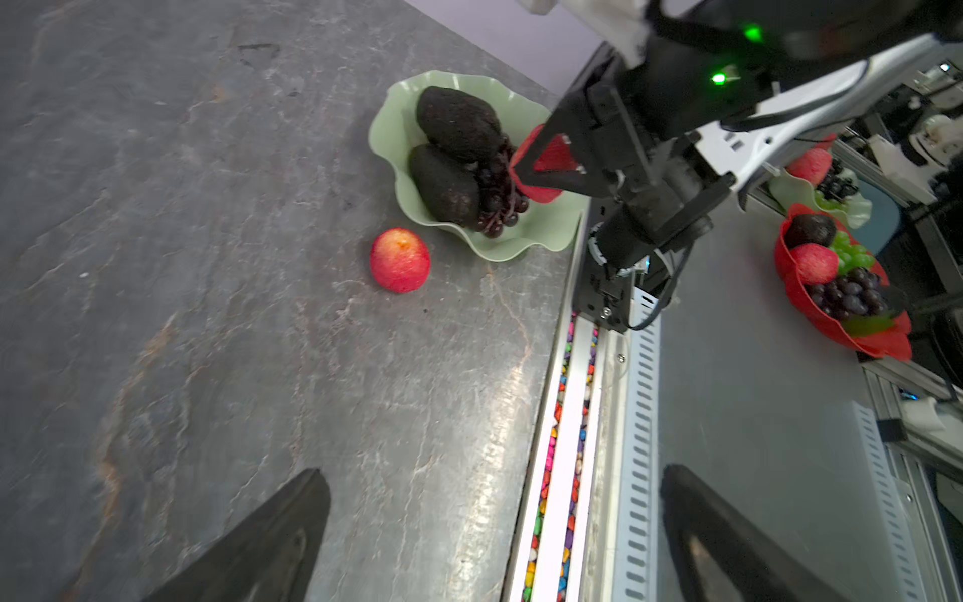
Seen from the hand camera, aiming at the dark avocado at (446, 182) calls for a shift up.
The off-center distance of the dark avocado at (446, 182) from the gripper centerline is 3.3cm to the left.
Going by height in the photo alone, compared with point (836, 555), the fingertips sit higher.
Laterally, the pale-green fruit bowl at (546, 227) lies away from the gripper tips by 6.7cm to the right.
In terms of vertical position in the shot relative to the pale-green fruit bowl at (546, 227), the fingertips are further down.
